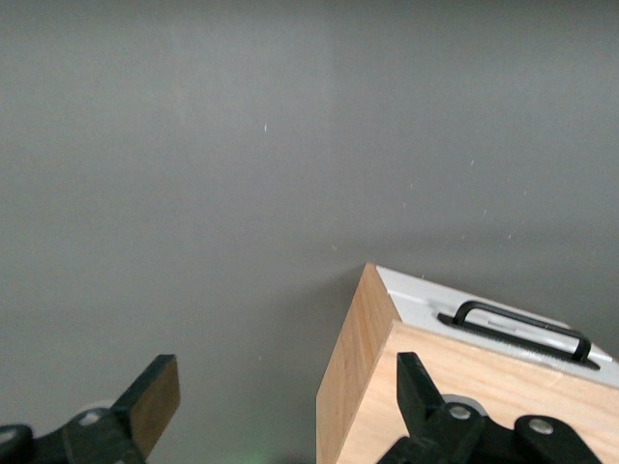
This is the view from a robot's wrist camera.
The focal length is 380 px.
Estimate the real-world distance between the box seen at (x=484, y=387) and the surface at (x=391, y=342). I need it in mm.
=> about 114 millimeters
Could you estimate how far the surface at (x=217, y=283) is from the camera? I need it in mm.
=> about 595 millimeters
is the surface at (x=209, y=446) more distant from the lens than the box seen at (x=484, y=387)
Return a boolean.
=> true
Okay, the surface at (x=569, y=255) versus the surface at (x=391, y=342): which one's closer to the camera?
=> the surface at (x=391, y=342)
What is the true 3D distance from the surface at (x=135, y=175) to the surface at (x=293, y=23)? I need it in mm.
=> about 313 millimeters
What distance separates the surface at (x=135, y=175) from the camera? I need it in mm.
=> about 555 millimeters
